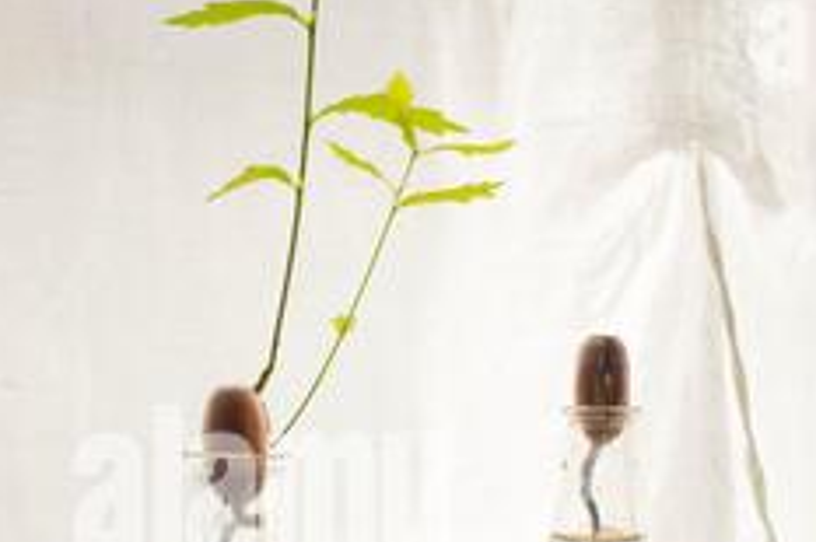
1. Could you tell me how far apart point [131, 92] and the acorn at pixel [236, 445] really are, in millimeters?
143mm
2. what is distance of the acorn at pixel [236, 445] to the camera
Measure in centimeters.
78.7cm
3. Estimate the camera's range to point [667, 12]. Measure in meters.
0.843m
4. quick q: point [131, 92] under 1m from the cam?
yes
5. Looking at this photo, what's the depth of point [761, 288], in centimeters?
86.4cm
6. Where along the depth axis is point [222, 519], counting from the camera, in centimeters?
79.9cm
